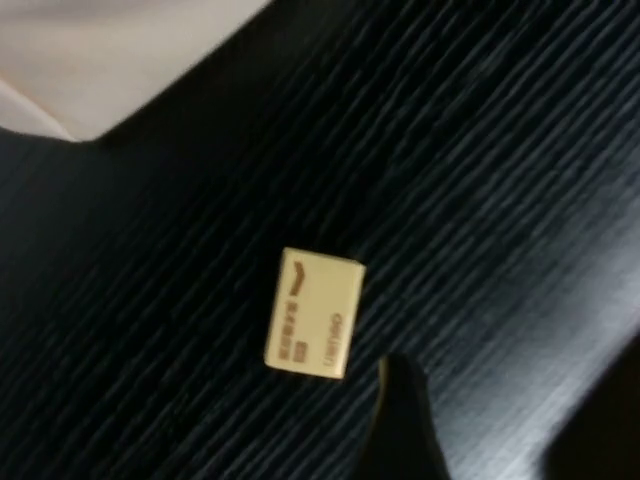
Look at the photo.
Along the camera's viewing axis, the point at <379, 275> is 18.5 cm out.
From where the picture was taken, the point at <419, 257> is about 18.6 cm away.
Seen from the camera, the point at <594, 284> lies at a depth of 19.1 cm.
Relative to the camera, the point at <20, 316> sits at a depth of 17.9 cm.
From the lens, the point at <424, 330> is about 18.8 cm away.
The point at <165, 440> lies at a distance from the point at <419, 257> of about 9.6 cm.
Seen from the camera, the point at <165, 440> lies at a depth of 18.5 cm.
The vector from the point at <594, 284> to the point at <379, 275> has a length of 6.8 cm.
